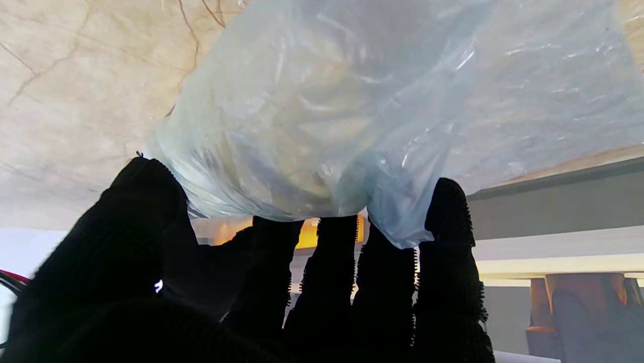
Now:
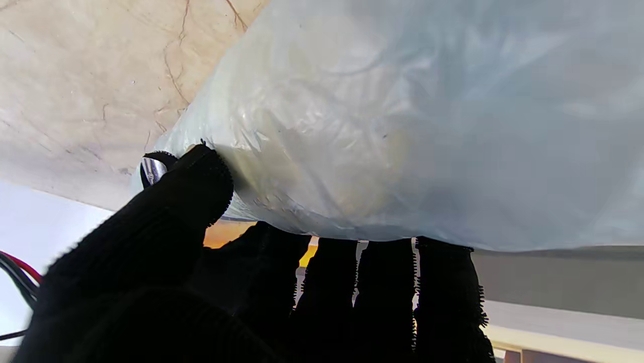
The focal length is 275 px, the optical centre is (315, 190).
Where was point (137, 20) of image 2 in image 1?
[152, 65]
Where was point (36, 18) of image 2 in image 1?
[58, 83]
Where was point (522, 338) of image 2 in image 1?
[544, 264]
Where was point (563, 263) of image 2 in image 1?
[571, 189]
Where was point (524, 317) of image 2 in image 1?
[542, 246]
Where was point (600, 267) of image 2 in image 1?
[606, 185]
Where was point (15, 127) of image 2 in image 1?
[40, 180]
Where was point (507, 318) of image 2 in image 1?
[528, 250]
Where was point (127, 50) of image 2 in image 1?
[144, 92]
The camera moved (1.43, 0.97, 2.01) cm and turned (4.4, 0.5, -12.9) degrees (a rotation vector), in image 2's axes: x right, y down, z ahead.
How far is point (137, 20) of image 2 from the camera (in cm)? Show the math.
Match in image 1: (152, 65)
Lens distortion: small
With the camera's turn undone = (152, 65) rotated by (-4.4, -0.5, 12.9) degrees = (183, 57)
Disparity in x = 183 − 137 = 46 px
Pixels from centre = 183 − 315 = -132 px
Depth = (focal length × move right − pixels from centre × move ahead) / disparity = (275 × 1.43 − (-132) × 2.01) / 46 = (393.25 − (-265.32)) / 46 = 658.57 / 46 = 14.3 cm
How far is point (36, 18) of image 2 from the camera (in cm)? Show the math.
Match in image 1: (58, 83)
Lens distortion: too large to triangulate
Estimated depth ≈ 14.9 cm
